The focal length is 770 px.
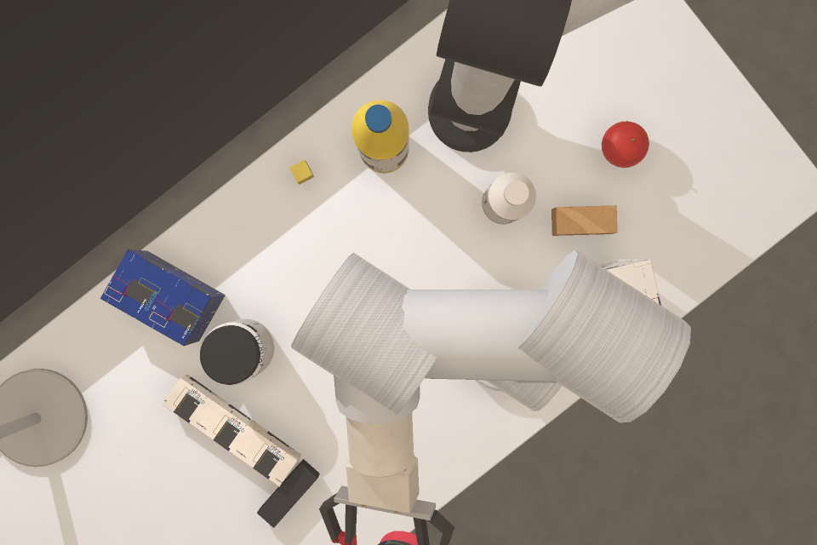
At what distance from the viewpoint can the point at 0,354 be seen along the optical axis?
199.2cm

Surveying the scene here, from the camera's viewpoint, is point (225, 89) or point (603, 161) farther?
point (225, 89)

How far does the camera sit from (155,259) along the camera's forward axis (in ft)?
3.42

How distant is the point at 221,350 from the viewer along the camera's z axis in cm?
97.5

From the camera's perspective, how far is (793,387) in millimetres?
1992

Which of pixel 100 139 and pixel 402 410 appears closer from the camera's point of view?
pixel 402 410

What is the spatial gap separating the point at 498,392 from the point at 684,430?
1115 mm

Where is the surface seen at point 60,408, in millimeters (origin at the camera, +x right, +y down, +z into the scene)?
(-483, 189, 1065)

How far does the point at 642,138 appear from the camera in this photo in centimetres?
102.4

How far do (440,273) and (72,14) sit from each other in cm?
61.2

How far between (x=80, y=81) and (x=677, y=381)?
1560mm

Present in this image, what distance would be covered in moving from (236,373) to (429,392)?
27.3 centimetres

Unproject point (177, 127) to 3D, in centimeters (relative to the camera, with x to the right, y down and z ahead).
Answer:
(-50.0, -31.4, 165.6)

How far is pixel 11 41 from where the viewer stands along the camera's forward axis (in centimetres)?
99.8

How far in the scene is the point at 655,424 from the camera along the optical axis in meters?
1.99

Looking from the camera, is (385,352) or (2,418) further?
(2,418)

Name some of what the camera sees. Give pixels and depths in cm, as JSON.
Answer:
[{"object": "box", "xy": [162, 296], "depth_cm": 100.2}, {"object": "jar", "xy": [237, 352], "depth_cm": 97.5}]

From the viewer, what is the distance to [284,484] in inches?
41.40
